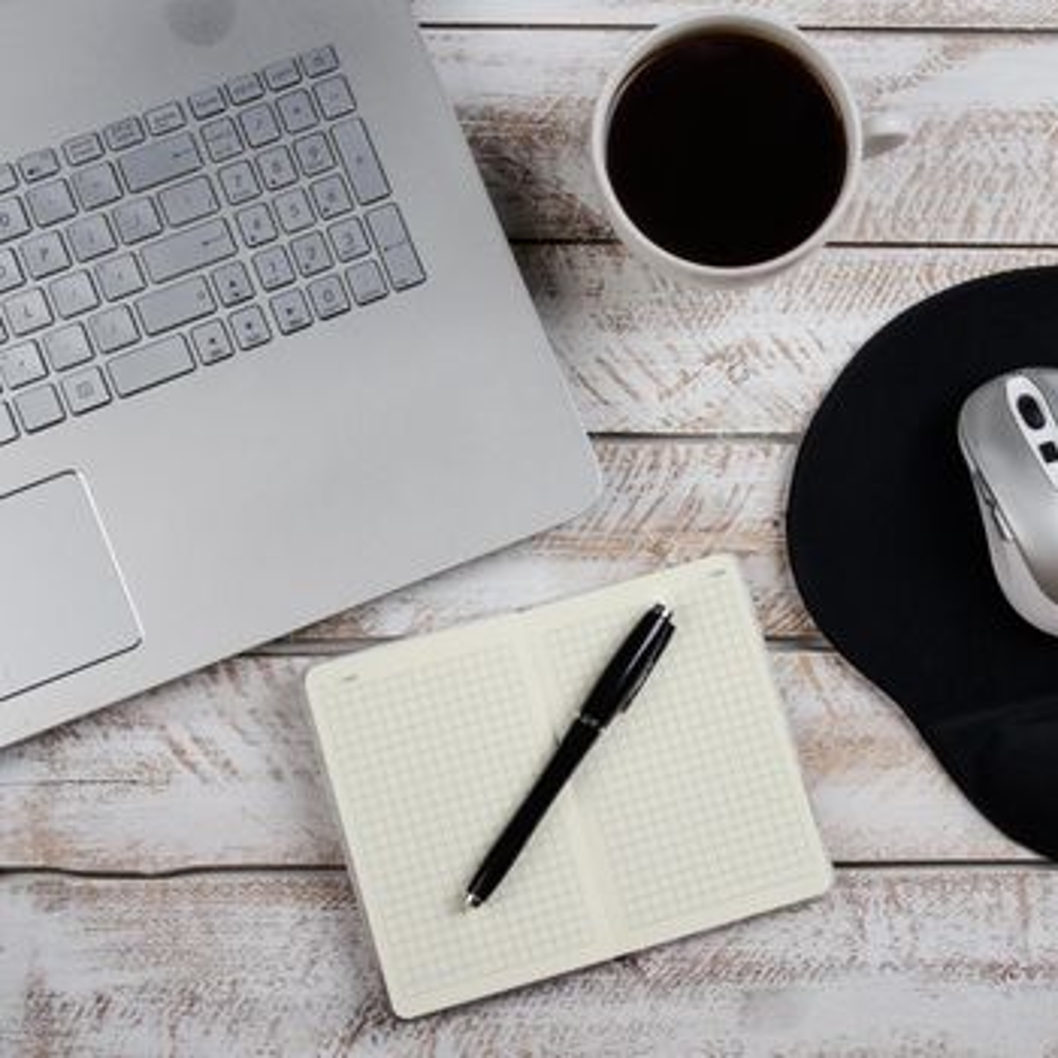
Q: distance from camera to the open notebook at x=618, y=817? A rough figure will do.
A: I'd estimate 95 cm.
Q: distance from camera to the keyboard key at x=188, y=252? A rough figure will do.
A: I'd estimate 90 cm.
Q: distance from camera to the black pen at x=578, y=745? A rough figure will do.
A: I'd estimate 94 cm.
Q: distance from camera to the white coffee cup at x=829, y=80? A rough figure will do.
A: I'd estimate 87 cm.
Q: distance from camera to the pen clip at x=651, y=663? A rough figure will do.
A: I'd estimate 95 cm.
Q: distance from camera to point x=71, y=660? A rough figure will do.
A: I'd estimate 91 cm.
